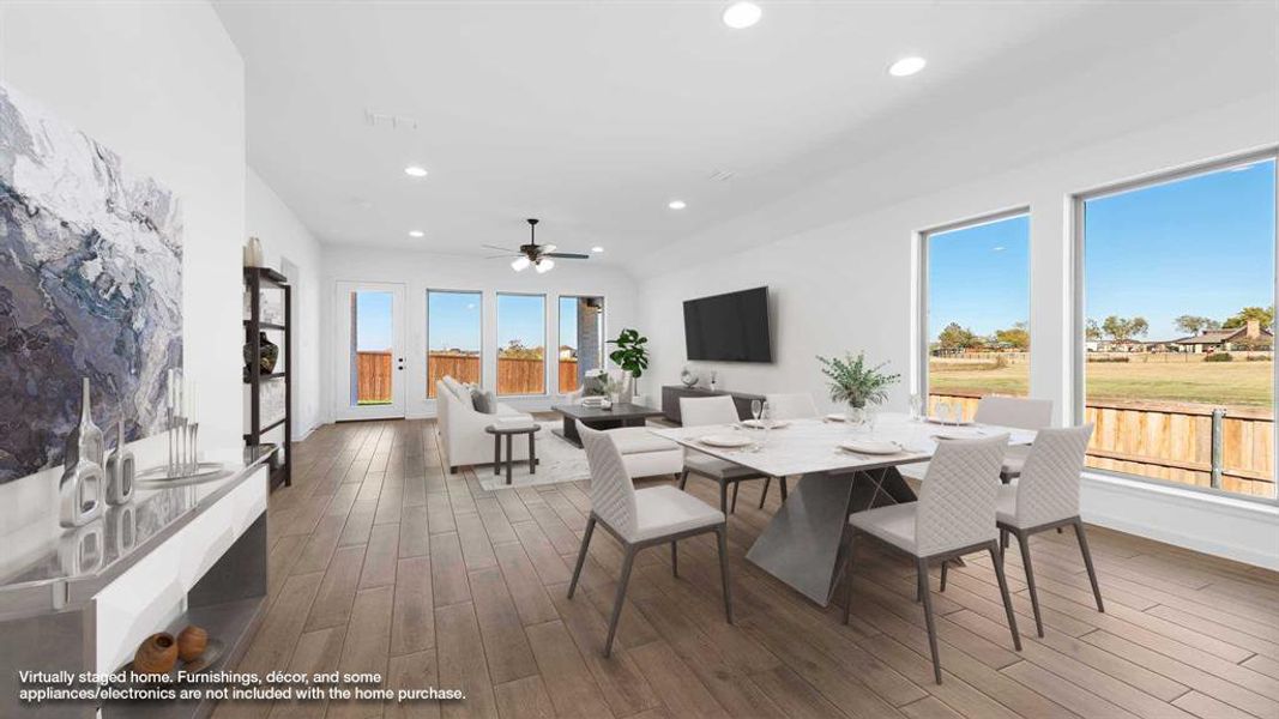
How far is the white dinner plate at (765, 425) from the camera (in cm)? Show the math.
Edges: (741, 423), (789, 425)
Real size ~ 26.6 cm
Size in the image = sqrt((789 - 741)**2 + (425 - 423)**2) = 48 px
Focal length ~ 500 px
Depth = focal length * real size / size in the image = 500 * 26.6 / 48 = 277.1 cm
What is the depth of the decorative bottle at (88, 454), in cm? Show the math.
Edges: (84, 378), (83, 526)
Real size ~ 35.9 cm
Size in the image = sqrt((84 - 83)**2 + (526 - 378)**2) = 148 px
Depth = focal length * real size / size in the image = 500 * 35.9 / 148 = 121.3 cm
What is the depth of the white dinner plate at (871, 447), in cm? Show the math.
Edges: (840, 447), (903, 447)
Real size ~ 26.8 cm
Size in the image = 903 - 840 = 63 px
Depth = focal length * real size / size in the image = 500 * 26.8 / 63 = 212.7 cm
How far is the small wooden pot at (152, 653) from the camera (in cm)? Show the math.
Edges: (133, 660), (178, 659)
Real size ~ 13.7 cm
Size in the image = sqrt((178 - 133)**2 + (660 - 659)**2) = 45 px
Depth = focal length * real size / size in the image = 500 * 13.7 / 45 = 152.2 cm
